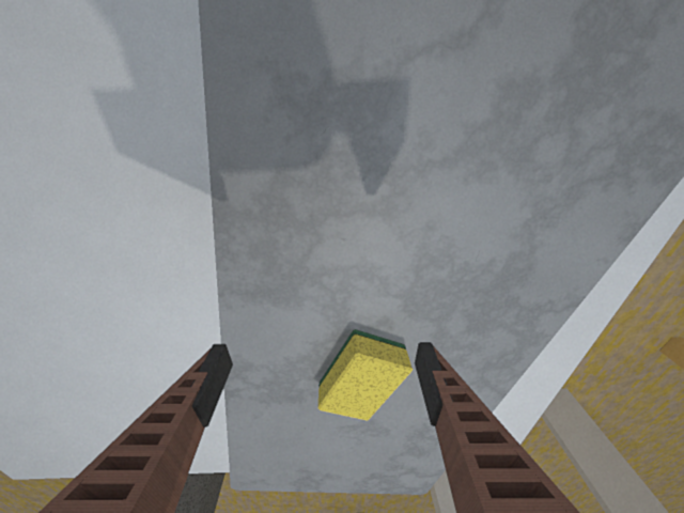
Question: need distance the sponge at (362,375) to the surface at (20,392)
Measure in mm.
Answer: 367 millimetres.

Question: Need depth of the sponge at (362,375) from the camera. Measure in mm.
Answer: 243 millimetres.

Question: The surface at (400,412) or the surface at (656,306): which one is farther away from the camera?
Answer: The surface at (656,306).

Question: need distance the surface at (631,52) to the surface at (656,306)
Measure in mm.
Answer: 1889 millimetres.

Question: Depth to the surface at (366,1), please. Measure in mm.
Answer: 137 millimetres.

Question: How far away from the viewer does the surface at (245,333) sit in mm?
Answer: 253 millimetres.

